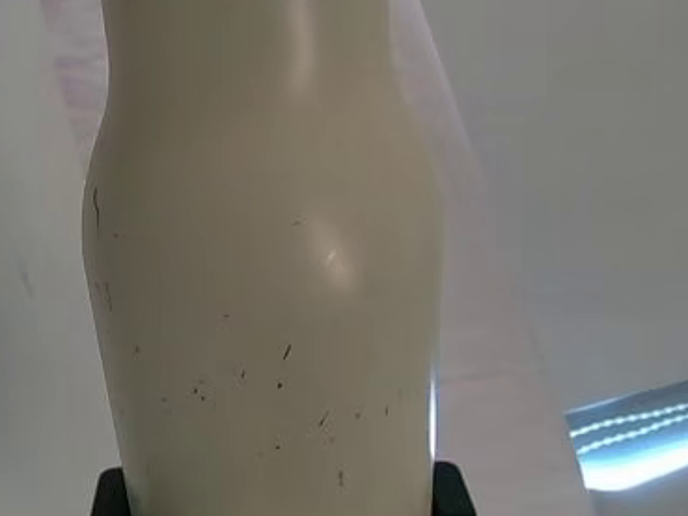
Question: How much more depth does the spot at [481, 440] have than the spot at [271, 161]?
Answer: 48 cm.

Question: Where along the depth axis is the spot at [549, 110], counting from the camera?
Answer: 76 cm.

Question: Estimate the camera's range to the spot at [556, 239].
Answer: 78 cm.

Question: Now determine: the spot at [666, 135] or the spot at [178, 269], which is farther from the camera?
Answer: The spot at [666, 135].

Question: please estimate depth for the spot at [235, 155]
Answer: 11 cm.

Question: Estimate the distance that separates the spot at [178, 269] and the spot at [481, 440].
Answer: 51 cm.

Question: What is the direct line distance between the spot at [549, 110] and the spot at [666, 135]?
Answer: 12 cm.

